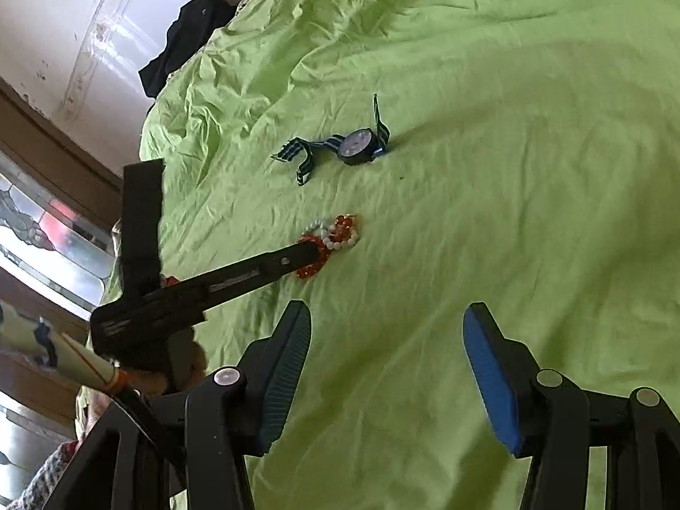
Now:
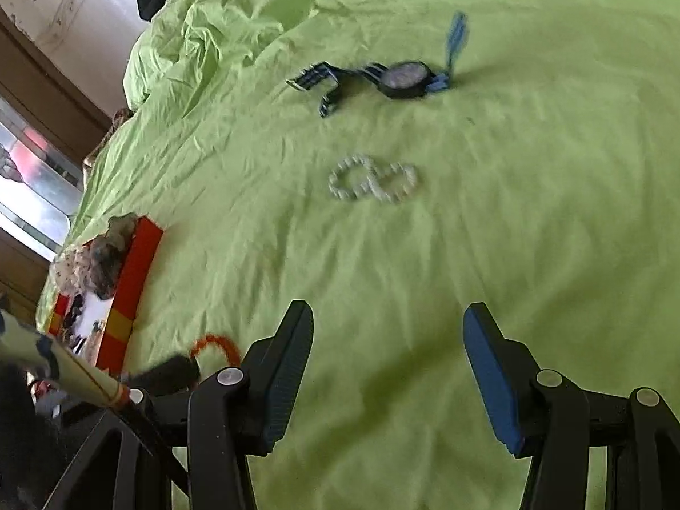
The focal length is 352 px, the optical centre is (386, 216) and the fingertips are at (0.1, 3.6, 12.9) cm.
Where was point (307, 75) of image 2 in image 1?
[286, 149]
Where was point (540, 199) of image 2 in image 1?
[442, 237]
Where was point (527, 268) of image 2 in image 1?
[429, 291]
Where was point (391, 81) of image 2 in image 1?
[346, 150]
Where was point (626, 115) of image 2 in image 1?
[514, 156]
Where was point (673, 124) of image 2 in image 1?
[556, 154]
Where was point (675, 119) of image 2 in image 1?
[559, 149]
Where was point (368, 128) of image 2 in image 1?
[330, 194]
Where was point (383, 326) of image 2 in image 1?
[336, 343]
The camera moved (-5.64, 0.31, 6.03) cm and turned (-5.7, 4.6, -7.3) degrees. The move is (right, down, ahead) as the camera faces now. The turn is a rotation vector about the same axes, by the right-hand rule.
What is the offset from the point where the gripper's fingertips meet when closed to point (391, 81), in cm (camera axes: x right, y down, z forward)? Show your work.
Match in image 1: (346, 150)
Lens distortion: small
Without the rotation = (346, 150) rotated by (5.7, -4.6, 7.3) degrees = (327, 105)
Parallax in x = 327 - 391 = -64 px
Pixels from centre = 327 - 386 = -59 px
Depth = (focal length * move right - pixels from centre * move ahead) / parallax = (352 * (-5.64) - (-59) * 6.03) / (-64) = (-1985.28 - (-355.77)) / (-64) = -1629.51 / (-64) = 25.5 cm
Right of the camera: about 0.4 cm
Down from the camera: about -10.4 cm
From the fingertips = (right, down, depth) - fingertips = (0.4, -10.4, 25.5) - (0.1, 3.6, 12.9) = (0.3, -14.0, 12.6) cm
Between the fingers? no
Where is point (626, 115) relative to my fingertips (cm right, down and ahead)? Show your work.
Match in image 1: (514, 156)
Lens distortion: too large to triangulate
Estimated depth: about 14.8 cm
Right of the camera: about 12.6 cm
Down from the camera: about -5.3 cm
From the fingertips = (right, down, depth) - fingertips = (12.6, -5.3, 14.8) - (0.1, 3.6, 12.9) = (12.5, -8.9, 1.9) cm
Between the fingers? no
